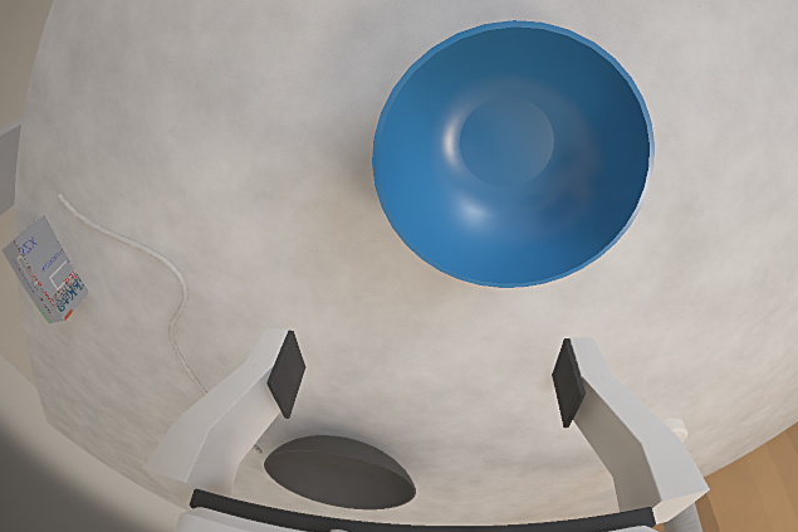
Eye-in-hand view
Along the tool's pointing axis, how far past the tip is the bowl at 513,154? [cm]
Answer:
12.5
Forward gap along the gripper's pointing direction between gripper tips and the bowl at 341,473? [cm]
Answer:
12.4
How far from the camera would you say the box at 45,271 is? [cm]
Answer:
22.2
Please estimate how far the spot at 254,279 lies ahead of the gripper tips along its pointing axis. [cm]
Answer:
12.8
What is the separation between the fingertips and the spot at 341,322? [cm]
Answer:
18.6
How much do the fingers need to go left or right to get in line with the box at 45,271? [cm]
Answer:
39.9 to the left
